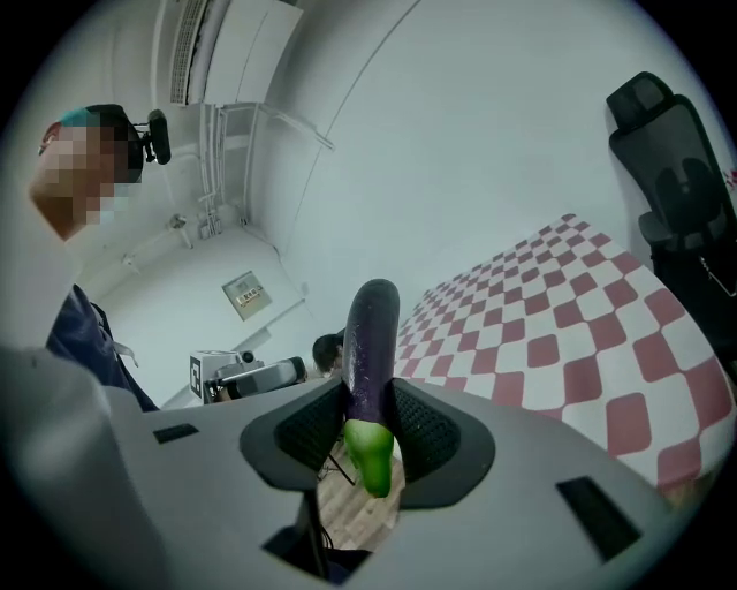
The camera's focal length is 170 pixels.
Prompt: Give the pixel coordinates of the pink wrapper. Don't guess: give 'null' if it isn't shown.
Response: null

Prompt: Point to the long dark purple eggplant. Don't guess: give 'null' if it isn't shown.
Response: (372, 335)

